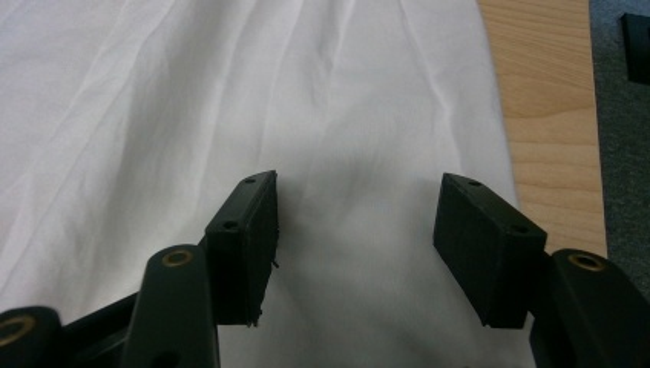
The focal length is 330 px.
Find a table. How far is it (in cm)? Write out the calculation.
Location: (548, 108)
Edges: (507, 130), (597, 123)
Size in the image = sqrt((597 - 507)**2 + (130 - 123)**2) = 90 px
True size ~ 3.7 cm
Distance from the camera = focal length * true size / size in the image = 330 * 3.7 / 90 = 13.6 cm
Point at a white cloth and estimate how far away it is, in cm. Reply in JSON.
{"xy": [230, 98], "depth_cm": 14.2}
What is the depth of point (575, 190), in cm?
12.1
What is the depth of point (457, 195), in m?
0.085
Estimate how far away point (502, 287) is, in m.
0.069
